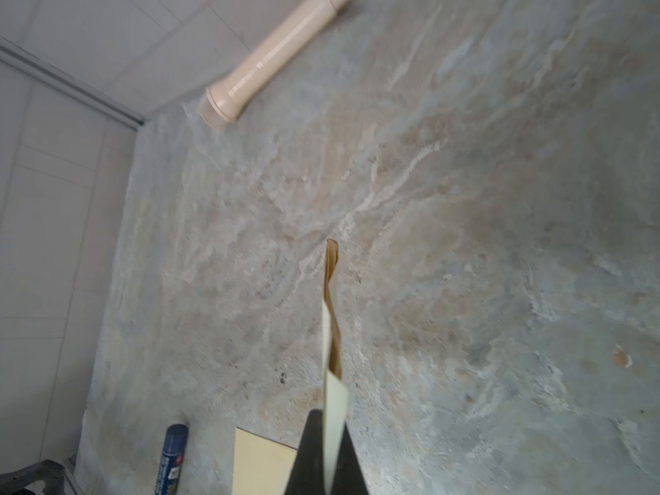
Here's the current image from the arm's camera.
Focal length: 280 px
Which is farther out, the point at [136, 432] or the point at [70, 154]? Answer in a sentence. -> Of the pair the point at [136, 432] and the point at [70, 154], the one farther out is the point at [70, 154].
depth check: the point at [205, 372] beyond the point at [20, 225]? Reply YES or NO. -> NO
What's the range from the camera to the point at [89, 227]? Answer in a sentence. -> Seen from the camera, the point at [89, 227] lies at a depth of 60.4 cm.
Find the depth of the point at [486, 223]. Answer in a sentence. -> The z-distance from the camera to the point at [486, 223] is 21.6 cm.
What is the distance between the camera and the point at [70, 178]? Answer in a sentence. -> The picture puts the point at [70, 178] at a depth of 58.0 cm.
